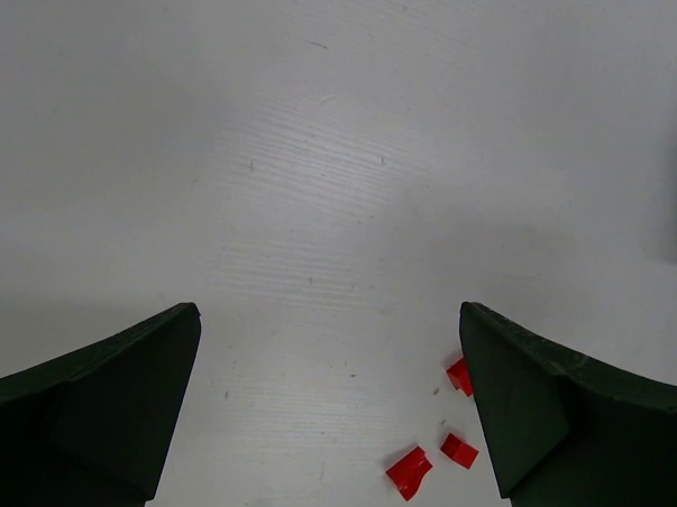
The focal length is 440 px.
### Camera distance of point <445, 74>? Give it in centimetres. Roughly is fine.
31 centimetres

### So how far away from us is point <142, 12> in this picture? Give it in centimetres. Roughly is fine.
24 centimetres

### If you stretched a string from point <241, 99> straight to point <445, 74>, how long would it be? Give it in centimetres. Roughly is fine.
14 centimetres

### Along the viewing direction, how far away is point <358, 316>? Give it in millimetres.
298 millimetres

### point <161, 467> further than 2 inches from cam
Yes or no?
Yes

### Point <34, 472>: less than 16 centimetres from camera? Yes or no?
Yes

